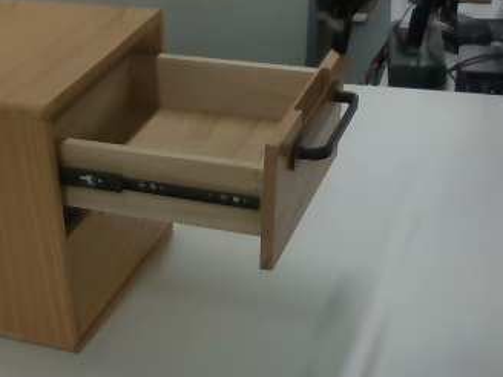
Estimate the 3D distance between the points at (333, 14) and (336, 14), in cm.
0.4
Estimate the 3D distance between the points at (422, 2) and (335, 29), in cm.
9.6
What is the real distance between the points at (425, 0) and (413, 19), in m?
0.031
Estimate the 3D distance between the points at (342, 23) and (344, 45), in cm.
2.2
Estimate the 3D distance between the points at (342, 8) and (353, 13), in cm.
1.2
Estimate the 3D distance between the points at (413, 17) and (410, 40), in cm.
2.4
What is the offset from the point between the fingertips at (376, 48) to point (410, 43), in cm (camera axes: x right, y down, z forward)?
3.9, -0.8, 1.1
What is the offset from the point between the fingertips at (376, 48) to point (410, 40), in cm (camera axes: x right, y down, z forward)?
3.9, -1.1, 1.0
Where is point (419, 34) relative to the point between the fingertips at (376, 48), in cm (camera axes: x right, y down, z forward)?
4.4, -1.3, -0.6
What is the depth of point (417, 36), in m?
0.998
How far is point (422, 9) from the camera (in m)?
0.985
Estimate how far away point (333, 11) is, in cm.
94.2
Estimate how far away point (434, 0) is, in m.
0.981
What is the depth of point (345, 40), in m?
0.970
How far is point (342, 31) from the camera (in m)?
0.967
